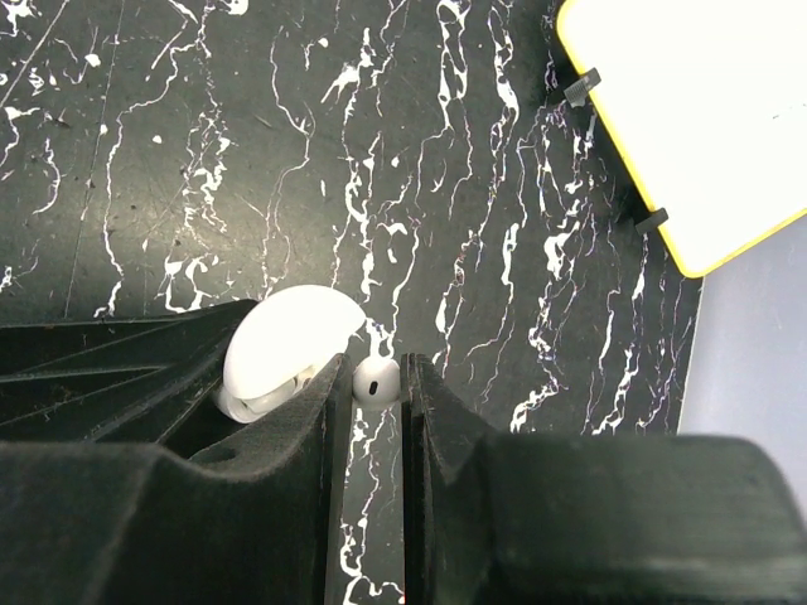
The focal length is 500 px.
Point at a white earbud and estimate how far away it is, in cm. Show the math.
Location: (376, 377)
Opposite edges: (377, 357), (377, 410)
Apparent span = 410 - 357 = 53 px
Actual span ≈ 1.5 cm
Depth = focal length * actual span / apparent span = 500 * 1.5 / 53 = 14.2 cm
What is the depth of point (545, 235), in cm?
43.7
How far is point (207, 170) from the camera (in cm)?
29.9
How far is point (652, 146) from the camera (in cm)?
43.7
